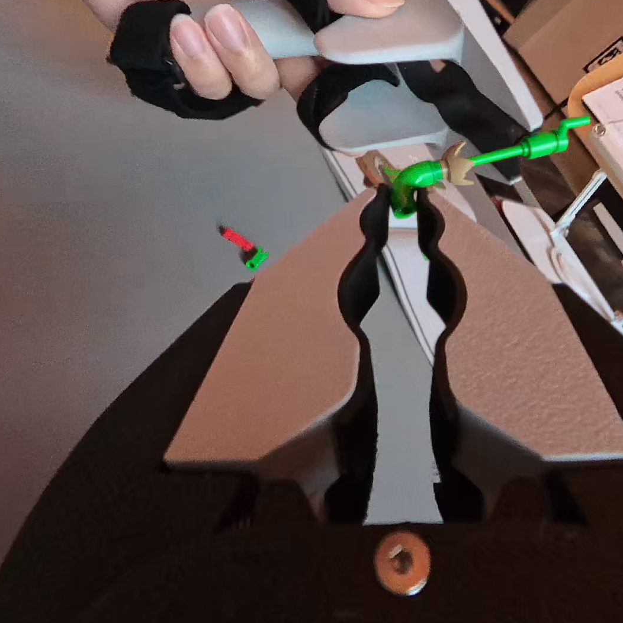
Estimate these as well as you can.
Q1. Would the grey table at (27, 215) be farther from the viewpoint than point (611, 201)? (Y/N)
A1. N.

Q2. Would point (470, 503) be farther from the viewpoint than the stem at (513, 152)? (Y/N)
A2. Y.

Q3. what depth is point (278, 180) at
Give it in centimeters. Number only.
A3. 29.8

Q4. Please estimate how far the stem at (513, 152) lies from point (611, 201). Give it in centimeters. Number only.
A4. 172.9

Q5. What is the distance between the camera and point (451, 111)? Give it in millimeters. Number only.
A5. 168

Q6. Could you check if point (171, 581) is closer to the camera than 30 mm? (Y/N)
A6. N.

